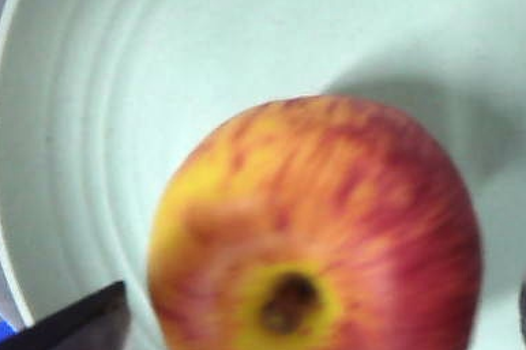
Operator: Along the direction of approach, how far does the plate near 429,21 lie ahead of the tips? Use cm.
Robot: Approx. 4.6cm.
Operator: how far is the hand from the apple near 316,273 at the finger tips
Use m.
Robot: roughly 0.026m
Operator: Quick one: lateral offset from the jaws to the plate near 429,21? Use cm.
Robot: Probably 2.6cm right.
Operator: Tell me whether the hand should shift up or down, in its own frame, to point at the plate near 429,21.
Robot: The gripper should go up.
